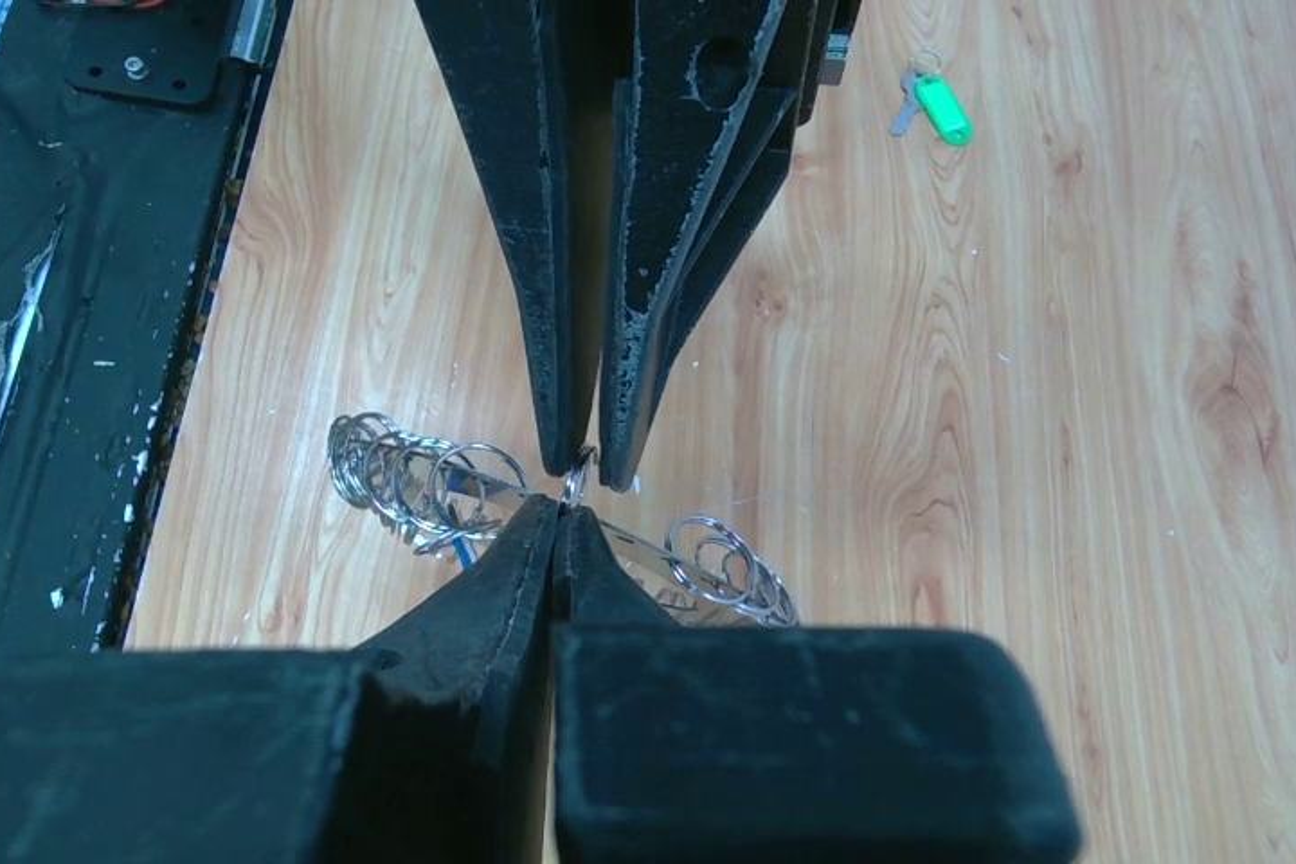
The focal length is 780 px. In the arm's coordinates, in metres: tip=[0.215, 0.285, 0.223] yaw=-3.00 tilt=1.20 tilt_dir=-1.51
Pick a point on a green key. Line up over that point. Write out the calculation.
Green key: pixel (933, 94)
Where the gripper would land: (492, 609)
Error right in the picture ≈ 0.252 m
Error up in the picture ≈ 0.301 m
Picture right, in the arm's axes = (cos(yaw), sin(yaw)) = (cos(-3.00), sin(-3.00)) = (-0.990, -0.141)
Picture up, in the arm's axes = (-sin(yaw), cos(yaw)) = (0.141, -0.990)
Move = error right × picture right + error up × picture up = 0.252 × (-0.990, -0.141) + 0.301 × (0.141, -0.990) = (-0.207, -0.334) m
Goal = tip + move = (0.215, 0.285) + (-0.207, -0.334) = (0.008, -0.049) m
Length of the move = √((-0.207)² + (-0.334)²) = 0.393 m
Lined up to begin with (within 0.02 m)? 0.393 ≥ 0.02, so no
